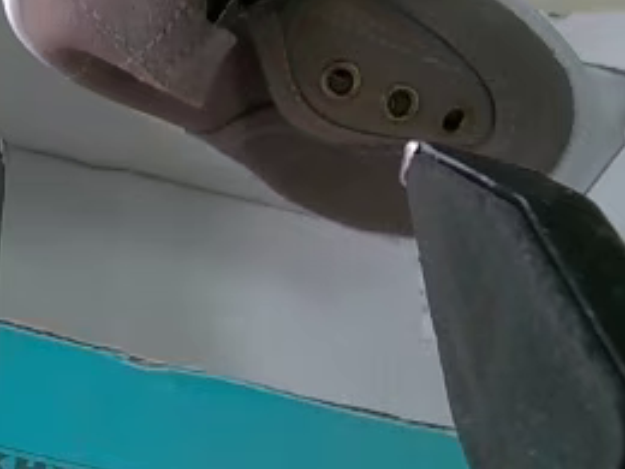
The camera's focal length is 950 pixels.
Question: Tell me if the spot at pixel (335, 200) is beyond 100 millimetres from the camera.
(1) No (2) Yes
Answer: (2) Yes

Question: depth from camera for the spot at pixel (227, 241)
(1) 129 millimetres (2) 281 millimetres
Answer: (2) 281 millimetres

Question: Estimate how far the spot at pixel (388, 44) lies from the spot at pixel (407, 102) in the physical scene.
Answer: 13 millimetres

Question: please estimate depth for the spot at pixel (344, 443)
(1) 186 millimetres (2) 885 millimetres (3) 406 millimetres
Answer: (1) 186 millimetres

Question: The spot at pixel (587, 386) and the spot at pixel (407, 102): which one is nearer to the camera?
(1) the spot at pixel (407, 102) (2) the spot at pixel (587, 386)
Answer: (2) the spot at pixel (587, 386)

Question: The spot at pixel (388, 44) is how far from the camera?
(1) 187 millimetres (2) 41 millimetres (3) 87 millimetres (4) 19 millimetres
Answer: (1) 187 millimetres

Question: From where this photo was taken, how far away is the spot at pixel (361, 99)?
(1) 191 millimetres (2) 96 millimetres
Answer: (1) 191 millimetres

